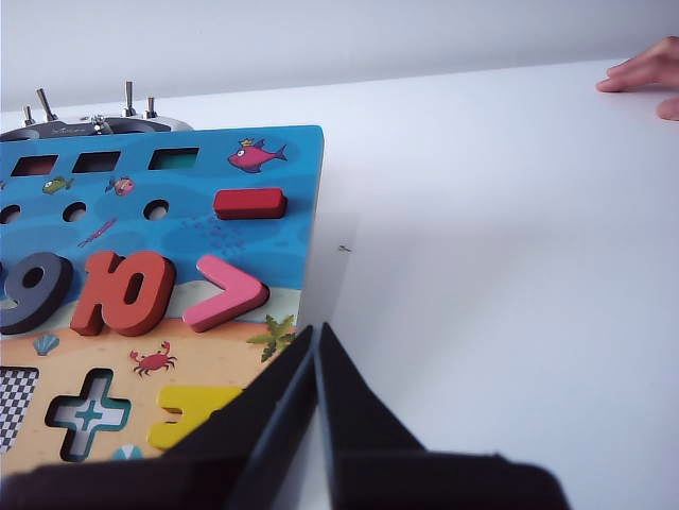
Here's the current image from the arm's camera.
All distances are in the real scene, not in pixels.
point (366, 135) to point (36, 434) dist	311mm
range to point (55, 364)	207mm
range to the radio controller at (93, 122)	299mm
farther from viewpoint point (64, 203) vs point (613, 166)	Point (613, 166)
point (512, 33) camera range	495mm
